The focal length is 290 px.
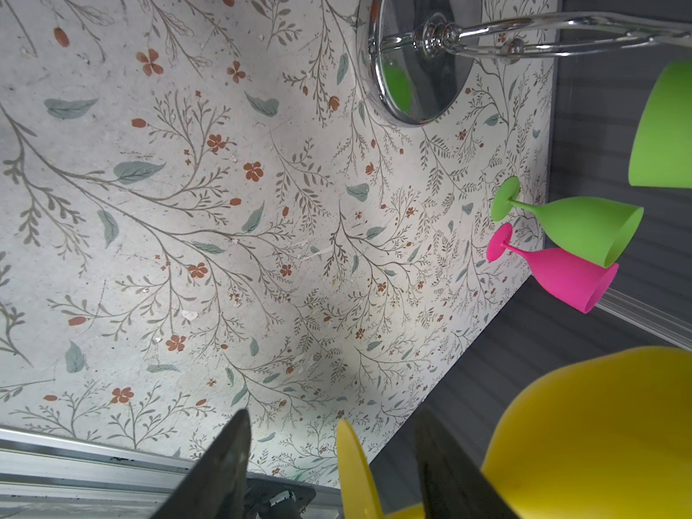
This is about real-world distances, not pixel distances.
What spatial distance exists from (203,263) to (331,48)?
20.5 cm

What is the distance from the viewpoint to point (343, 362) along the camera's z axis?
1.463 ft

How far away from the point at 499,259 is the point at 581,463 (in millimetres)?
549

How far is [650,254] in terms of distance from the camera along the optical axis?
1.929 ft

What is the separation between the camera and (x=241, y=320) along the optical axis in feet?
0.998

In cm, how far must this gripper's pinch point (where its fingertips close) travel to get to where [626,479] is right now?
11.3

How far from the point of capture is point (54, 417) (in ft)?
0.765

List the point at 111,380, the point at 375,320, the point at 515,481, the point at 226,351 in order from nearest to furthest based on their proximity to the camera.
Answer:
1. the point at 515,481
2. the point at 111,380
3. the point at 226,351
4. the point at 375,320

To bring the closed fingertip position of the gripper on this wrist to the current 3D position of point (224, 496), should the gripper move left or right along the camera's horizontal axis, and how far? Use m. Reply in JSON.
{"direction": "left", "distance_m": 0.026}

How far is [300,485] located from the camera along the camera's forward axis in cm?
53.1

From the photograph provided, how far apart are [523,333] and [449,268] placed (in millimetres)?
415

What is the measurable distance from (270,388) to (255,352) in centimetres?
6.9

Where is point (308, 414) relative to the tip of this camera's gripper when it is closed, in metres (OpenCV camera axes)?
(-0.054, 0.174, 0.355)

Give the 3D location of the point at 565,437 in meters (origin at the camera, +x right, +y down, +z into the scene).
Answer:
(0.088, 0.067, 0.121)

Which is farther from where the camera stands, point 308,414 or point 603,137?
point 603,137

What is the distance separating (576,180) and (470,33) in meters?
0.454

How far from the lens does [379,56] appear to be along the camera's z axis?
25.3cm

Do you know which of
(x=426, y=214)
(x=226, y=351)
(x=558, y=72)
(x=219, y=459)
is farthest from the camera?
(x=558, y=72)

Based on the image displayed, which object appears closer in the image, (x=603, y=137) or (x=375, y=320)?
(x=375, y=320)

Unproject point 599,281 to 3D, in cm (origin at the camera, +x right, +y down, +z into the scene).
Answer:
(36.5, 3.0, 43.9)

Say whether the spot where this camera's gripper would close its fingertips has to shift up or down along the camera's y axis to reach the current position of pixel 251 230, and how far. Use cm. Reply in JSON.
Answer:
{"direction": "up", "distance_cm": 7.6}

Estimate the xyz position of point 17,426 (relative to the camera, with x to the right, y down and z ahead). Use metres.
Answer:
(-0.263, 0.125, 0.220)

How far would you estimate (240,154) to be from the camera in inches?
9.28

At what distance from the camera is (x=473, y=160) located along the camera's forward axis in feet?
1.390

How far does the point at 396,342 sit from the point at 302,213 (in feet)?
1.025

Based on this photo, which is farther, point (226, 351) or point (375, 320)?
point (375, 320)

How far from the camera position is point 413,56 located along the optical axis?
26.9 cm
